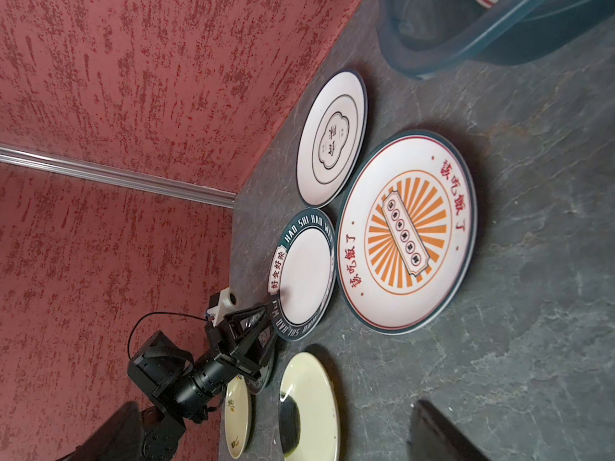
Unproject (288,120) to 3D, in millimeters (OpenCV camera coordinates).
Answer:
(-44, -214, 676)

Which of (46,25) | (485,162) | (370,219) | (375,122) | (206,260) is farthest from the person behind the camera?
(206,260)

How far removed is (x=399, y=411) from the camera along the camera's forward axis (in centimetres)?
30.3

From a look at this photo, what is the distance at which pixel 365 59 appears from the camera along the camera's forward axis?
1.466 feet

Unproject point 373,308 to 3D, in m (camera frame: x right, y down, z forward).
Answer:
(0.065, 0.075, 0.339)

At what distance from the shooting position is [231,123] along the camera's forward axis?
734 mm

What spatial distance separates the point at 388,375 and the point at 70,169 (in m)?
0.925

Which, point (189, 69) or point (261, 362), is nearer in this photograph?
point (261, 362)

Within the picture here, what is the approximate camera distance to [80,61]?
0.550 meters

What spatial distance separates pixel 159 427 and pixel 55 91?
63.5 centimetres

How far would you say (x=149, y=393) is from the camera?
439 mm

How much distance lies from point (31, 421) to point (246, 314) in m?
0.591

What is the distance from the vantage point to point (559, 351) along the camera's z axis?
8.21 inches

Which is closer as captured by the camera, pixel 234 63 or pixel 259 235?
pixel 234 63

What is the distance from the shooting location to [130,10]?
0.480 metres

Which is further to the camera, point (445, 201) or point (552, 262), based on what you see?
point (445, 201)

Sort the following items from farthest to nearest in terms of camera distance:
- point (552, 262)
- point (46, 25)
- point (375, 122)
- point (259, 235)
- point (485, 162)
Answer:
point (259, 235) > point (46, 25) > point (375, 122) > point (485, 162) > point (552, 262)

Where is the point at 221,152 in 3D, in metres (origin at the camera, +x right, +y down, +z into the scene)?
(-0.227, -0.190, 0.828)

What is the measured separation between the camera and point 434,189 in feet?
0.987

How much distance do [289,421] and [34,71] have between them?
2.408ft

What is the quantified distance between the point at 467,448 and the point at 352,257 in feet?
1.029

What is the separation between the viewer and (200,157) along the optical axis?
846 millimetres

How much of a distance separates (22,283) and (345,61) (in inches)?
33.12
